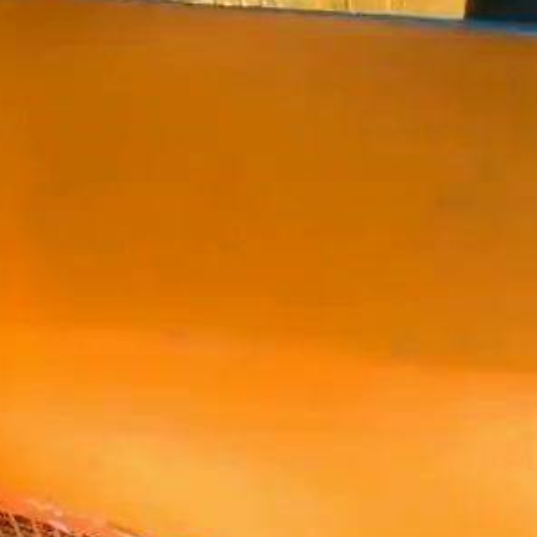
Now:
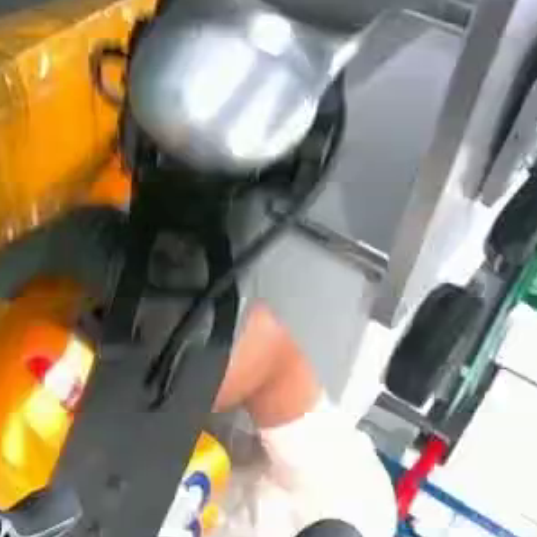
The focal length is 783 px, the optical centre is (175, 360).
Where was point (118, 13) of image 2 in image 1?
out of view
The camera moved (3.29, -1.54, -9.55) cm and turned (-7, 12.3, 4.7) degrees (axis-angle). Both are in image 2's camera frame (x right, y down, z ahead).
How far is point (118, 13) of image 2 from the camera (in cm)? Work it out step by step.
In image 1: out of view, so can't triangulate
Estimated depth ~ 40.3 cm
